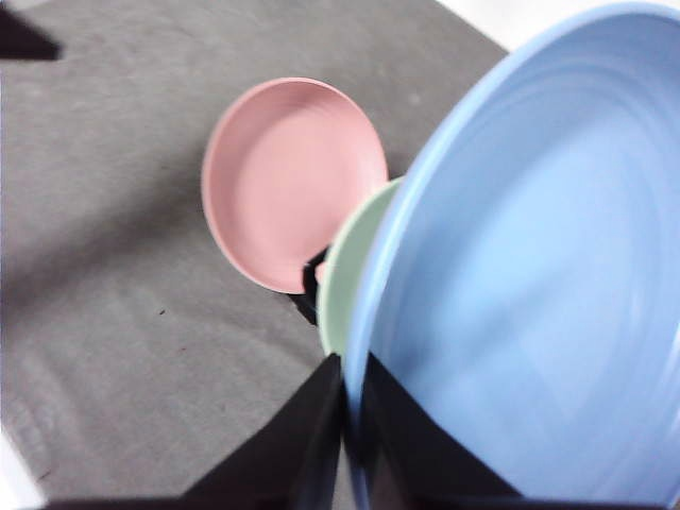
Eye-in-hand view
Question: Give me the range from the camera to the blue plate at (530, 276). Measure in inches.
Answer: Its depth is about 6 inches.

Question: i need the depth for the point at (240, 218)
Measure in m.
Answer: 0.43 meters from the camera.

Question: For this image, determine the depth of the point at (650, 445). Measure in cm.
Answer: 19 centimeters or so.

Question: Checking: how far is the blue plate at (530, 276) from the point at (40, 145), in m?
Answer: About 0.58 meters apart.

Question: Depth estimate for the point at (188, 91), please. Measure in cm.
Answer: The depth is 62 centimeters.

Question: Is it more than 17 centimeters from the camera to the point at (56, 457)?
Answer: yes

